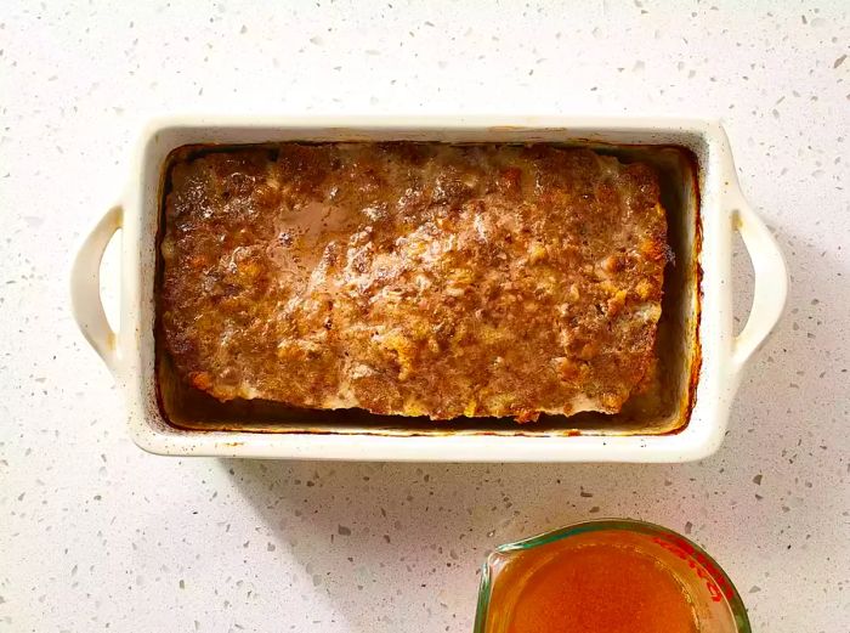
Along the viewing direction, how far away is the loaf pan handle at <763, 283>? About 22.9 inches
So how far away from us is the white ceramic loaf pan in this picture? About 22.4 inches
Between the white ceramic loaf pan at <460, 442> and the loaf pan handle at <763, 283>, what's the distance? About 5.7 inches
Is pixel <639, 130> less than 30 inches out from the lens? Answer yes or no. Yes
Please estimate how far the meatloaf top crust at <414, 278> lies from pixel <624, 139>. About 4.2 inches
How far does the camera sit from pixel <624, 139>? About 23.0 inches
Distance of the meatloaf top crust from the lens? About 23.2 inches
